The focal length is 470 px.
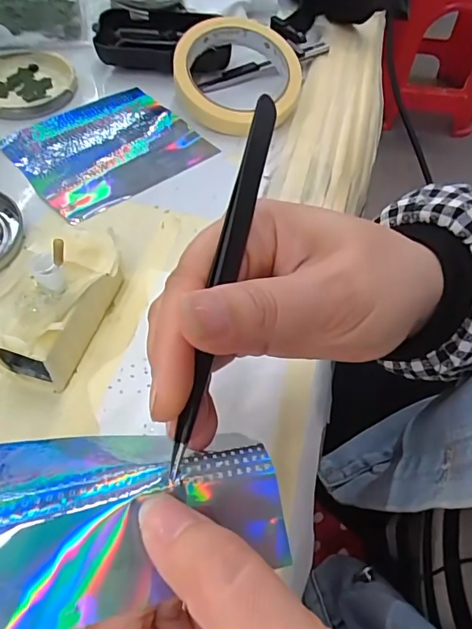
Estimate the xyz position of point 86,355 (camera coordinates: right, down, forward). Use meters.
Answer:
(-0.079, 0.022, 0.250)

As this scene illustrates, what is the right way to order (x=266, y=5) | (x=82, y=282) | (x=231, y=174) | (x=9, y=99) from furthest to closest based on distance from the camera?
1. (x=266, y=5)
2. (x=9, y=99)
3. (x=231, y=174)
4. (x=82, y=282)

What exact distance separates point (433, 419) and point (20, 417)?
0.709ft

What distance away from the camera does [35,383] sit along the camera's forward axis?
239mm

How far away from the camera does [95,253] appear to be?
247 mm

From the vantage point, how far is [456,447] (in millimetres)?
221

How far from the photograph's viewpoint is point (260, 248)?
0.536ft

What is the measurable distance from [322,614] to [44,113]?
1.387 feet

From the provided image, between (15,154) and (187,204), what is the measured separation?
13.0cm

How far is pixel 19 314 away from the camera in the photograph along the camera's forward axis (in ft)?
0.733

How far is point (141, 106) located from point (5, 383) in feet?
0.818

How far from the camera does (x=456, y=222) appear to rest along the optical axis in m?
0.202

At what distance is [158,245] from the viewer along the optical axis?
30.0 centimetres

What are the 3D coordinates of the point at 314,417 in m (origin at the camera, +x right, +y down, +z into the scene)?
(0.040, 0.052, 0.232)

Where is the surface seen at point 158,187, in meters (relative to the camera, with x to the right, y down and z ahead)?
(-0.053, -0.087, 0.327)

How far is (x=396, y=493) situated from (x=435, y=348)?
9.2cm

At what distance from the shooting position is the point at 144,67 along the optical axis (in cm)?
40.8

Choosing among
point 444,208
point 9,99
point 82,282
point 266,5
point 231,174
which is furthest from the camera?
point 266,5

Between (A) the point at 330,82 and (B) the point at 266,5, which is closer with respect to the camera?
(A) the point at 330,82

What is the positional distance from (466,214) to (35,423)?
0.722 feet

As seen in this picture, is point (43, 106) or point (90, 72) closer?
point (43, 106)

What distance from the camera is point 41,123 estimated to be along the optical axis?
1.193 ft

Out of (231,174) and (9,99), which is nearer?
(231,174)
